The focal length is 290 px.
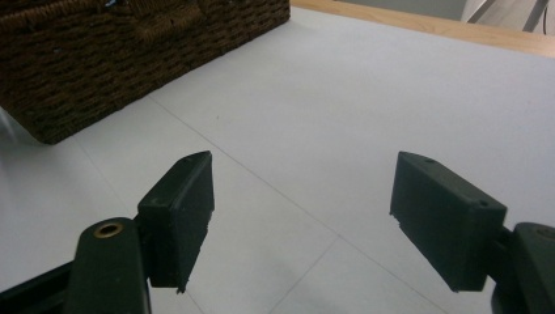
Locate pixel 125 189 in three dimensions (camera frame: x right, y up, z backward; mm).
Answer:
(-132, -28, -246)

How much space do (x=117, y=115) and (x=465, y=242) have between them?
353mm

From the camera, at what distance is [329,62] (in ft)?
1.136

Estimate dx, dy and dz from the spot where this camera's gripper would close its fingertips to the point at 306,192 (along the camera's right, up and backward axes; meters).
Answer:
(0.014, -0.021, -0.106)

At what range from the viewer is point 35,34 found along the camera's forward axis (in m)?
0.252

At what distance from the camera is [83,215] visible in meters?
0.232

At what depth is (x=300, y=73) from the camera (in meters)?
0.336

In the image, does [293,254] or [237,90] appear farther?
[237,90]

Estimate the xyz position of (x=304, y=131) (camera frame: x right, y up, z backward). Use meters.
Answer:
(0.026, 0.023, -0.266)

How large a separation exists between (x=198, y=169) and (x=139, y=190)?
183mm

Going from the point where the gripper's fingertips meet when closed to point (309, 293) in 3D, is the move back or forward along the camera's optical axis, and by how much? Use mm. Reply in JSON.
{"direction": "forward", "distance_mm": 55}

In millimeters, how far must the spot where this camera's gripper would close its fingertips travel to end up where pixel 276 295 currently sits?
96

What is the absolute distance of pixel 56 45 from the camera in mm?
266

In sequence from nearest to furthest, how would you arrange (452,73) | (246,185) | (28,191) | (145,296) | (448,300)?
(145,296) < (448,300) < (246,185) < (28,191) < (452,73)

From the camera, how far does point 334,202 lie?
8.24 inches

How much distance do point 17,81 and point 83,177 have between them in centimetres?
10.6

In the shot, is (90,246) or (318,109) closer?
(90,246)

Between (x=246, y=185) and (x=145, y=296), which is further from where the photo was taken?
(x=246, y=185)

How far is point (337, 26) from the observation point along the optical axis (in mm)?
411

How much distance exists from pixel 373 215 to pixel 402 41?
26.3 cm

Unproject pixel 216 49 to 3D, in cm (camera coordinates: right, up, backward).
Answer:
(-8.2, 14.5, -38.5)

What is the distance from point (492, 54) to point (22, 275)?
0.476m

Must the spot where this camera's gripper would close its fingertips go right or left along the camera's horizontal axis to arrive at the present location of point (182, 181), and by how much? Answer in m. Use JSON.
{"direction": "left", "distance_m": 0.035}

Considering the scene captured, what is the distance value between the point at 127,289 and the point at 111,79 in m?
0.328

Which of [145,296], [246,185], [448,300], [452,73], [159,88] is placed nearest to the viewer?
[145,296]

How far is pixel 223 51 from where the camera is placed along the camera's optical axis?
1.282 ft

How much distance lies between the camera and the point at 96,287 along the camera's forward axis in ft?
0.164
